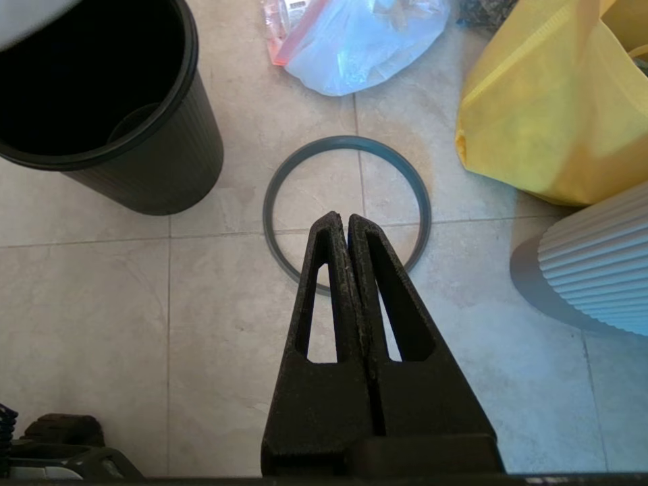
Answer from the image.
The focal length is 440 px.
Need the closer of the spot at pixel (41, 465) and the spot at pixel (495, 380) to the camera. Use a full sentence.
Comparing the spot at pixel (41, 465) with the spot at pixel (495, 380), the nearer to the camera is the spot at pixel (41, 465).
Tell me the distance from the viewpoint to the spot at pixel (276, 280). Use a full sentence.
The scene depth at the spot at pixel (276, 280) is 25.8 in.
From the camera's point of view, is the spot at pixel (75, 204) more than 40 in away?
No
Range to the spot at pixel (630, 376)? Use a full sentence.
Along the camera's viewing axis, the spot at pixel (630, 376) is 25.0 in out.
Work out how far the spot at pixel (597, 435) is from the camera's viewpoint. Use a full sentence.
The photo places the spot at pixel (597, 435) at a depth of 24.2 in.
